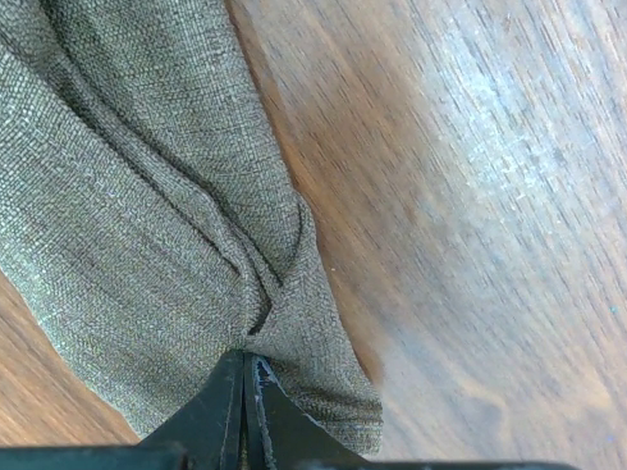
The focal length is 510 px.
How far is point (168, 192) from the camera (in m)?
0.126
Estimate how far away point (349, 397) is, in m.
0.149
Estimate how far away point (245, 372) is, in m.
0.128
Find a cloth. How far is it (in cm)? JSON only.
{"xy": [87, 122], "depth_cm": 12.1}
